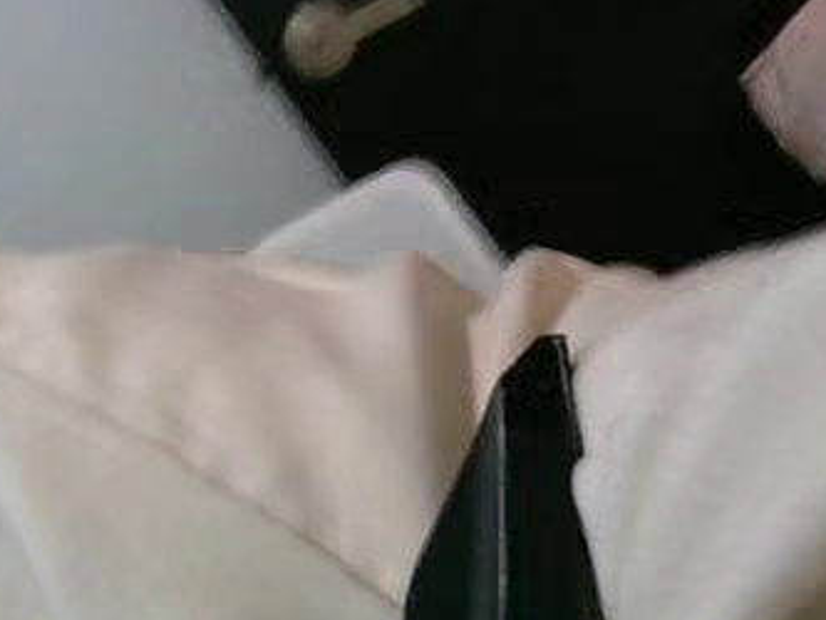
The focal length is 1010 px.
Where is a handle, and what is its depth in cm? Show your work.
Pixel: (346, 28)
Edges: (281, 47), (407, 18)
Apparent span = sqrt((407 - 281)^2 + (47 - 18)^2) = 129 px
Physical span: about 12.5 cm
Distance = focal length * physical span / apparent span = 1010 * 12.5 / 129 = 97.9 cm
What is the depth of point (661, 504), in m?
0.072
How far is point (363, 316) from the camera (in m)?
0.134
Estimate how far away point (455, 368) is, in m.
0.127
